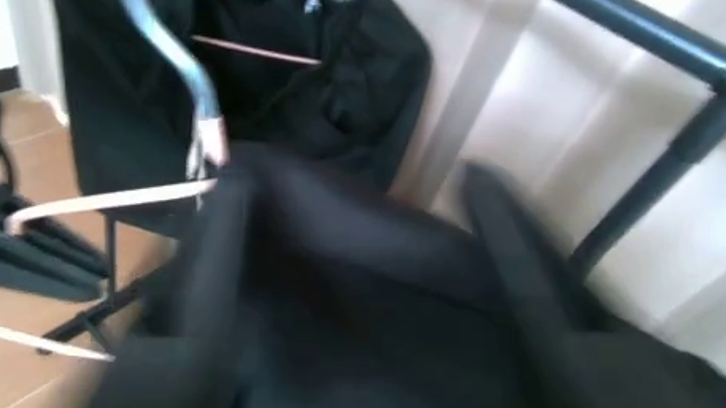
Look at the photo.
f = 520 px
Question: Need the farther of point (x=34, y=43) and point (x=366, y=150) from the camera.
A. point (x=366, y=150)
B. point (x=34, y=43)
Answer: B

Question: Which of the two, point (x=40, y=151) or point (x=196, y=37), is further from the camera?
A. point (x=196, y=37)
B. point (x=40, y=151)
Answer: B

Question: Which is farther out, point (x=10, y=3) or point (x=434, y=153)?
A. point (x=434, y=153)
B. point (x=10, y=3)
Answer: B

